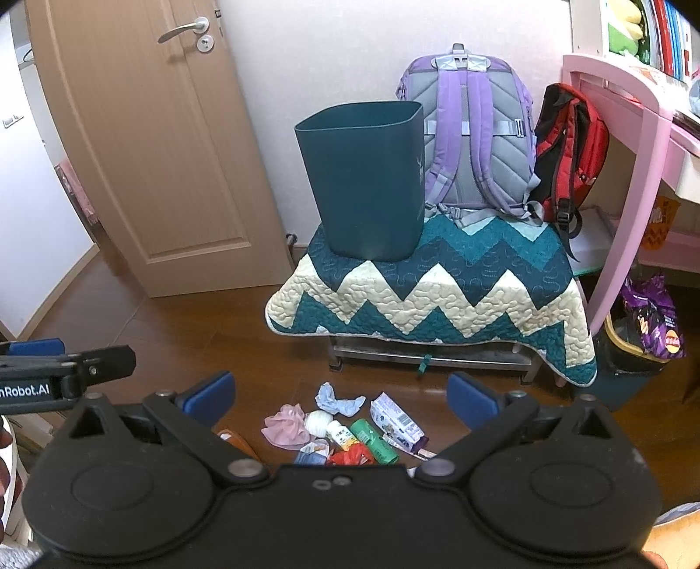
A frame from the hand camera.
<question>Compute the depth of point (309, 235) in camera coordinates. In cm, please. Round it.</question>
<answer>128 cm.</answer>
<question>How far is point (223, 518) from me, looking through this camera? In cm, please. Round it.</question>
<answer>4 cm.</answer>
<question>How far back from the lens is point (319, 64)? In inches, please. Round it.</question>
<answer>31 in.</answer>
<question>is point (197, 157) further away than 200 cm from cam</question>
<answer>No.</answer>
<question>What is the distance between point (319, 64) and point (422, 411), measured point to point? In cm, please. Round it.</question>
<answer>103 cm.</answer>
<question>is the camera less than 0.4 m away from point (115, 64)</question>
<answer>No.</answer>
